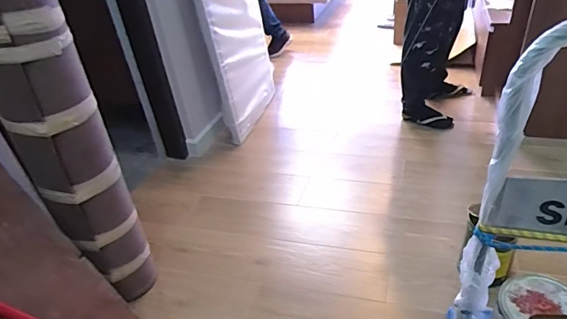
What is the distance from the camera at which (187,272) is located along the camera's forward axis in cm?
126.6

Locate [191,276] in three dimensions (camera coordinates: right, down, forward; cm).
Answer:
(-27.7, 36.2, 125.7)

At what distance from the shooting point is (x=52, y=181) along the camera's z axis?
3.066 ft

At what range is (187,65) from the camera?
1677mm

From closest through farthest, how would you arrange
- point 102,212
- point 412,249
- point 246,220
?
1. point 102,212
2. point 412,249
3. point 246,220

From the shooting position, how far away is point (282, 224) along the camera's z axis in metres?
1.454

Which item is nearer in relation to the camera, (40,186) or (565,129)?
(40,186)

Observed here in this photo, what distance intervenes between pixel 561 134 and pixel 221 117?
4.878 feet

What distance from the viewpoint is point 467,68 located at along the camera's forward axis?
7.570 ft

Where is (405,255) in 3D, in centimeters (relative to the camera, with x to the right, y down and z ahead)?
(41.8, 32.7, 131.7)

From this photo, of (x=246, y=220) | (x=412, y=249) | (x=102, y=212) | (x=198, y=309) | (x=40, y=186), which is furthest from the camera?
(x=246, y=220)

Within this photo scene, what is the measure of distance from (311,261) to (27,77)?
0.854 m

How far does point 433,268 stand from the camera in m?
1.271

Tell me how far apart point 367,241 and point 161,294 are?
67.8cm

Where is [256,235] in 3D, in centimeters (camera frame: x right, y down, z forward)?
(-8.9, 26.7, 141.2)

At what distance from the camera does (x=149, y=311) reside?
1.138 m

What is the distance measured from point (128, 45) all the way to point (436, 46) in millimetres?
1212

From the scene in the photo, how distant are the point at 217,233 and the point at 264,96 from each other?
0.913 meters

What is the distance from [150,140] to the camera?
1938 mm

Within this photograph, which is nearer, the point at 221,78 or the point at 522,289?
the point at 522,289

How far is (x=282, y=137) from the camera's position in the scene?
2025mm

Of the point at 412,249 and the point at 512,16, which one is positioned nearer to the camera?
the point at 412,249

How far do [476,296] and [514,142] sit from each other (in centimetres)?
35.6
